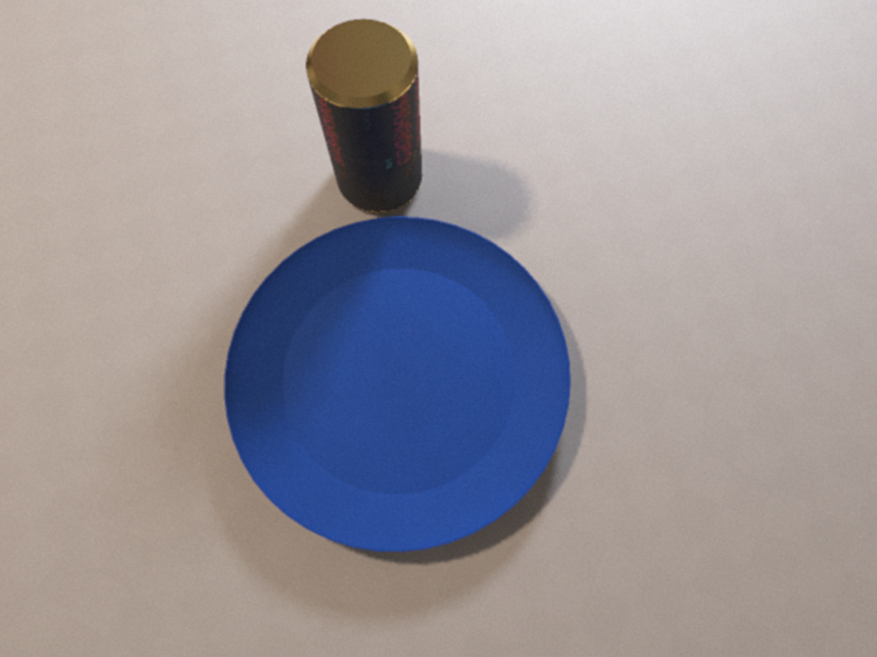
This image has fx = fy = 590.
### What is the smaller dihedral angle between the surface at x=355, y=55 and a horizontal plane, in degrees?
0

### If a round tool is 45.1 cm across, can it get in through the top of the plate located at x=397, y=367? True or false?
False.

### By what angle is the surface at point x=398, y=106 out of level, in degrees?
89

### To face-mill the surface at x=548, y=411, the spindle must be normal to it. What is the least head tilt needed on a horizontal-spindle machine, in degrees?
64

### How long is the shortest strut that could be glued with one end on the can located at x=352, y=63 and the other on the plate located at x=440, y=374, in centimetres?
1.4

